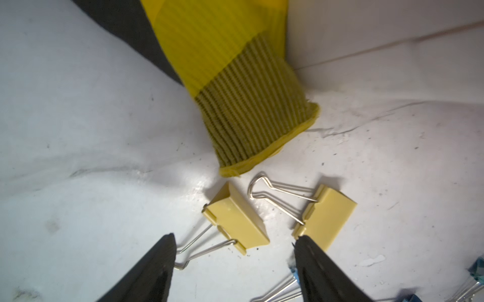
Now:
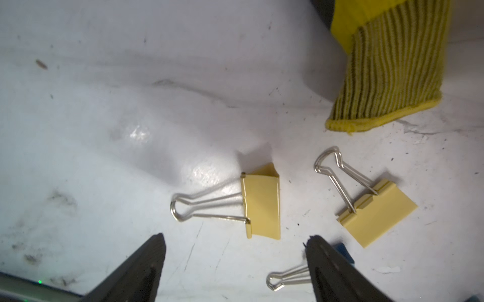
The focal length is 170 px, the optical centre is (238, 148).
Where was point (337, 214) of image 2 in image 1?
[291, 227]
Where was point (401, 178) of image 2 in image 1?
[341, 176]
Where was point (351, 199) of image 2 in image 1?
[298, 211]
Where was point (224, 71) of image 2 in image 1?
[127, 146]
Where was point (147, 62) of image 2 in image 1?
[57, 162]
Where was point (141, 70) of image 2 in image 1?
[54, 169]
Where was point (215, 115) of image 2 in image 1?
[134, 183]
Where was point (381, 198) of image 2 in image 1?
[321, 205]
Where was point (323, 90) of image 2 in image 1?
hidden
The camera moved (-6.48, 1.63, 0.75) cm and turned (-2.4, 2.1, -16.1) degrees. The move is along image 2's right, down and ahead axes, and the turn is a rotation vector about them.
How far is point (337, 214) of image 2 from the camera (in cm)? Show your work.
In image 1: (291, 227)
Lens distortion: small
Corrected for the turn = (291, 227) rotated by (2.4, -2.1, 16.1) degrees = (261, 228)
Parallax in x = 261 - 337 = -76 px
Pixels from centre = 261 - 238 = 23 px
Depth = (focal length * move right - pixels from centre * move ahead) / parallax = (170 * (-6.48) - 23 * 0.75) / (-76) = (-1101.6 - 17.25) / (-76) = -1118.85 / (-76) = 14.7 cm
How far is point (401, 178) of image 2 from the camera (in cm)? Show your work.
In image 1: (341, 176)
Lens distortion: small
Corrected for the turn = (341, 176) rotated by (2.4, -2.1, 16.1) degrees = (321, 194)
Parallax in x = 321 - 401 = -80 px
Pixels from centre = 321 - 238 = 83 px
Depth = (focal length * move right - pixels from centre * move ahead) / parallax = (170 * (-6.48) - 83 * 0.75) / (-80) = (-1101.6 - 62.25) / (-80) = -1163.85 / (-80) = 14.5 cm
